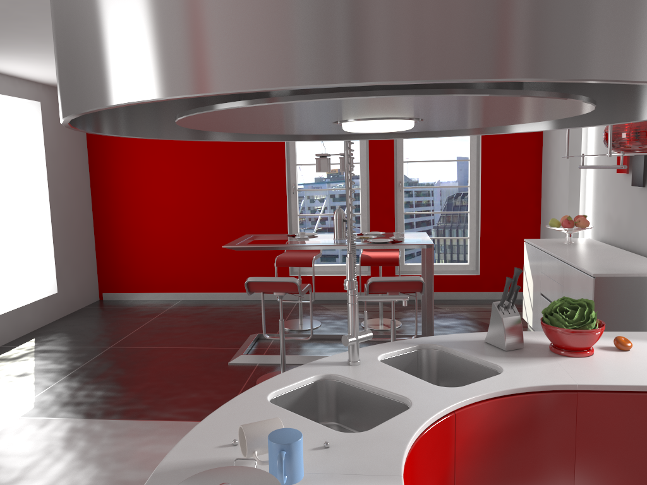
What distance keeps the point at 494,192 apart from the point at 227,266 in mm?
3351

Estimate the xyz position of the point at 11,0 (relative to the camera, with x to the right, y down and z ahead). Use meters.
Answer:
(-1.78, -1.38, 3.19)

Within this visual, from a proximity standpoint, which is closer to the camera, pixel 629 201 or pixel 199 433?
pixel 199 433

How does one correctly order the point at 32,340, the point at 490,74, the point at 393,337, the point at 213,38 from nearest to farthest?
the point at 490,74
the point at 213,38
the point at 393,337
the point at 32,340

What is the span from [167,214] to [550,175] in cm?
454

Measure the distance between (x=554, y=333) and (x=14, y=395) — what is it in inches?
151

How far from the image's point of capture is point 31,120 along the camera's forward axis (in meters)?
6.08

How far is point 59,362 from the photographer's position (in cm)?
485

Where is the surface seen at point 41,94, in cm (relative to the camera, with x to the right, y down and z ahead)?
(-305, -160, 606)

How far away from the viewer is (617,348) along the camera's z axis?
7.16 feet

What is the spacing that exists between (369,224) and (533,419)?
5.09 m

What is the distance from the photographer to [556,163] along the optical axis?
233 inches

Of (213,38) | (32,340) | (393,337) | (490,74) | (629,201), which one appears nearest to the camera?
(490,74)

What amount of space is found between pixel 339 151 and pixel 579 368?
16.7 feet

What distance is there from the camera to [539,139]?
6.42 meters

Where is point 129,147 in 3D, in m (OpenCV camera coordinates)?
(-2.40, -1.18, 6.94)

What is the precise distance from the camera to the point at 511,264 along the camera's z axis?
21.8 feet

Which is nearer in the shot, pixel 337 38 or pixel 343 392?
pixel 337 38

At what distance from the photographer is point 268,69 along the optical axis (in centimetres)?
32

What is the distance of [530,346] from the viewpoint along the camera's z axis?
2238 mm

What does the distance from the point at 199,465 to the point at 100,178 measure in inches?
248

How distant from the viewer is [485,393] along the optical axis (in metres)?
1.79

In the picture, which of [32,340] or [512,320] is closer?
[512,320]
